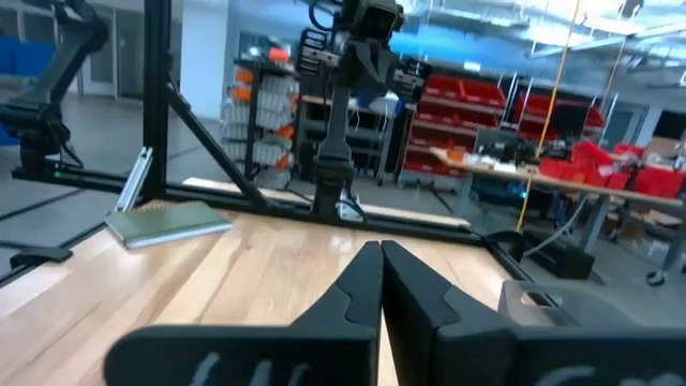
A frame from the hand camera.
depth to the surface at column 228, row 25: 489 cm.
measured distance the surface at column 456, row 124 to the surface at column 53, row 88: 433 cm.
the surface at column 53, row 88 depth: 69 cm.
the surface at column 46, row 353 to the surface at column 228, row 25 straight line: 542 cm.
